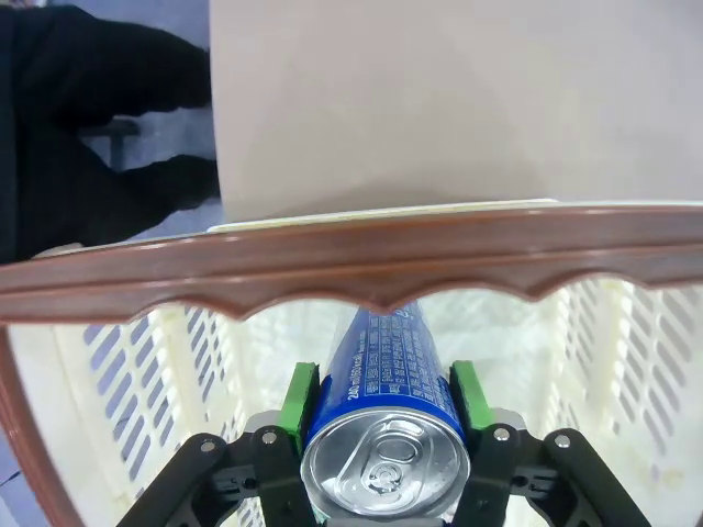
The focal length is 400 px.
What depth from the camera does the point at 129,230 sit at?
1.968ft

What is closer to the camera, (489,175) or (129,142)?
(489,175)

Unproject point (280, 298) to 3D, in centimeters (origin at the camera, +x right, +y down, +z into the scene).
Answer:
(-1.2, 0.5, 6.9)

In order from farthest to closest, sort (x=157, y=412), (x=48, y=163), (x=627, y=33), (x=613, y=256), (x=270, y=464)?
1. (x=48, y=163)
2. (x=627, y=33)
3. (x=157, y=412)
4. (x=270, y=464)
5. (x=613, y=256)

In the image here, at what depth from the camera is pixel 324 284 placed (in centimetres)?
6.8

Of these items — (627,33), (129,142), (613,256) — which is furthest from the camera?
(129,142)

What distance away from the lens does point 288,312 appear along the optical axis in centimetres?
28.3

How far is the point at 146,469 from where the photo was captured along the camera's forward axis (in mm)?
157

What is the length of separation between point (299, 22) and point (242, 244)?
24.8 centimetres

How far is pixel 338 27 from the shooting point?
24.4cm

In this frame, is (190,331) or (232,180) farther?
(232,180)

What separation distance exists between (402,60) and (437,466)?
245 millimetres

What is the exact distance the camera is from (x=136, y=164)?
1089 mm

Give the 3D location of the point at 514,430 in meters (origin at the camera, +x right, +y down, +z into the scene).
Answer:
(0.045, 0.044, 0.096)

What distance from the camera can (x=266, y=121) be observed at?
261mm

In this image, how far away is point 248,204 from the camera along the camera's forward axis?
273 millimetres

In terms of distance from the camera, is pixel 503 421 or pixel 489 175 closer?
pixel 503 421

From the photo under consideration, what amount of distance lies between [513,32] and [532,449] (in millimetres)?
267

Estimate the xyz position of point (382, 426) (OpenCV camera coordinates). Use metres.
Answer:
(0.009, 0.041, 0.098)

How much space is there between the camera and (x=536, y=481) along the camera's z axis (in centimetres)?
8.6

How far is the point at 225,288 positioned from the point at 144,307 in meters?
0.020

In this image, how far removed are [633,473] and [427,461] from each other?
13.1 cm

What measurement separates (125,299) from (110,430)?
0.104 m
